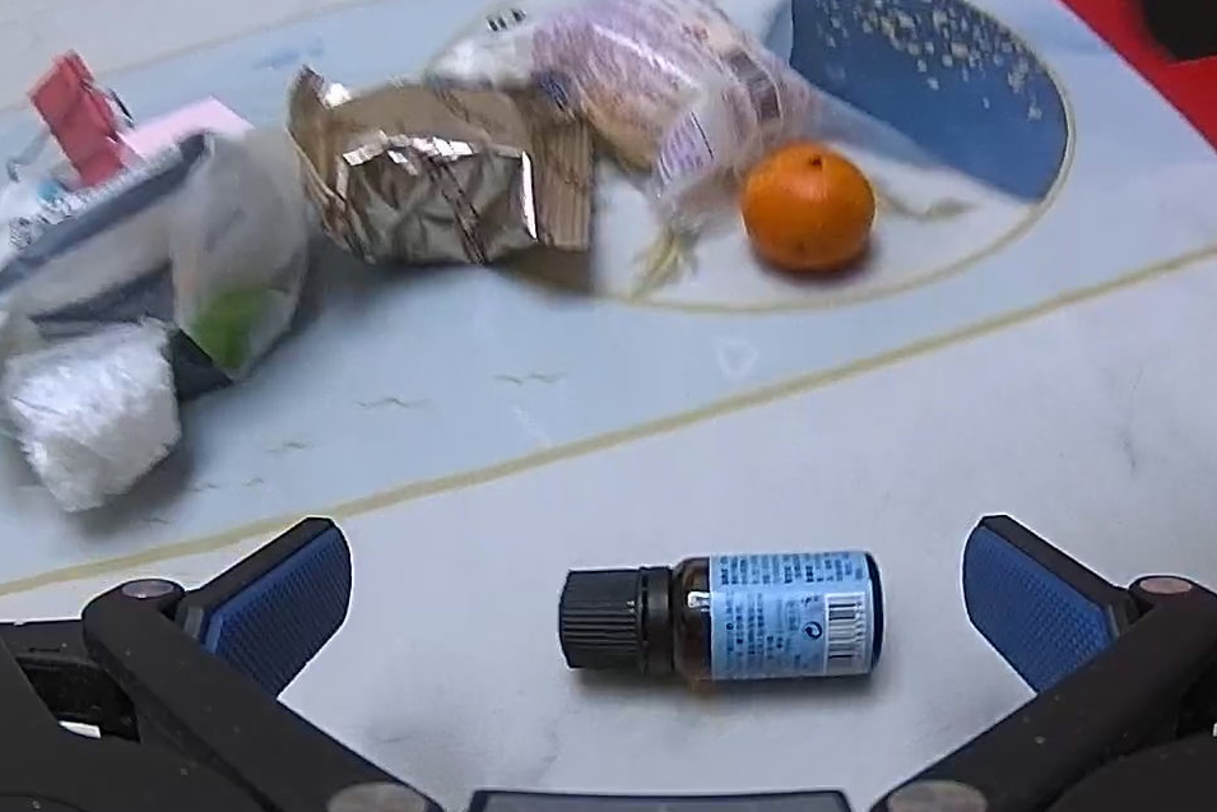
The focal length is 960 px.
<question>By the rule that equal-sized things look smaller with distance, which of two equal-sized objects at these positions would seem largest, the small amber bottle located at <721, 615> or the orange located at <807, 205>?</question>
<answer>The small amber bottle</answer>
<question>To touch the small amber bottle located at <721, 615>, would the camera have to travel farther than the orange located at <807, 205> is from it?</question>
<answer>No</answer>
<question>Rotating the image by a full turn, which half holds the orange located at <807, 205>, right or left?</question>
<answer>Right</answer>
